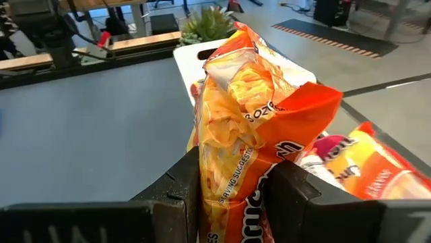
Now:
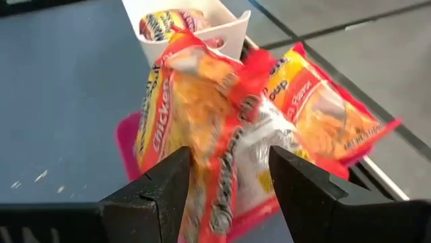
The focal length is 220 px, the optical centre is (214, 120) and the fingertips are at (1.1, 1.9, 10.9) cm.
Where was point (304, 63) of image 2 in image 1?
[375, 146]
